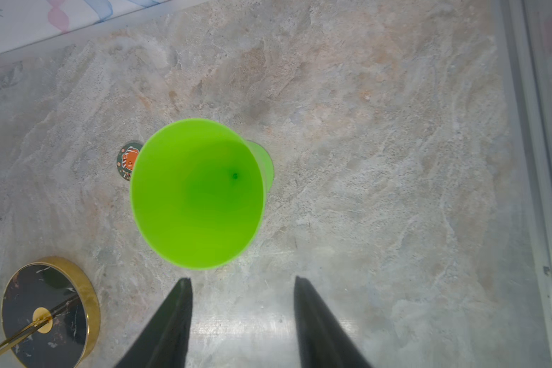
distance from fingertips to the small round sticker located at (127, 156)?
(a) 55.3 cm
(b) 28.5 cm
(b) 28.5 cm
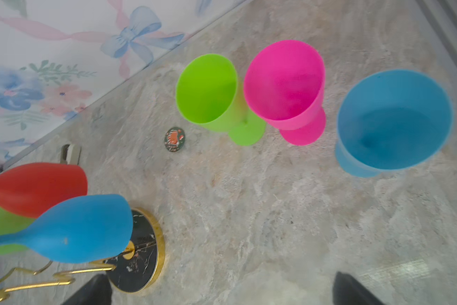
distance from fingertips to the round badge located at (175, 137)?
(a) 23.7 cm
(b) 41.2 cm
(b) 41.2 cm
